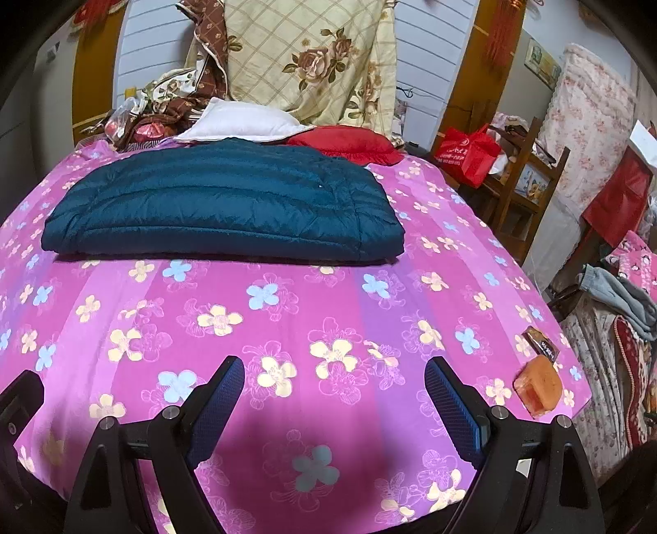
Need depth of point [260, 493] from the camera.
approximately 5.5 in
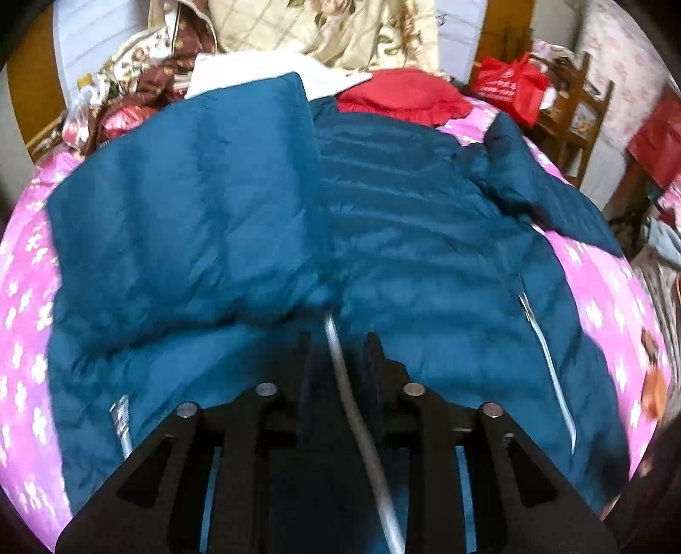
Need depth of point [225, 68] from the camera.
approximately 17.1 in
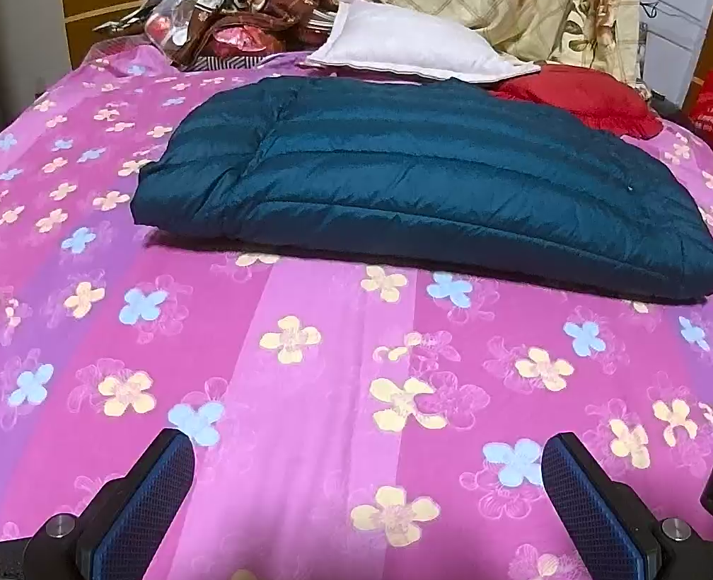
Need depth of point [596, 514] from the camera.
approximately 3.0 in
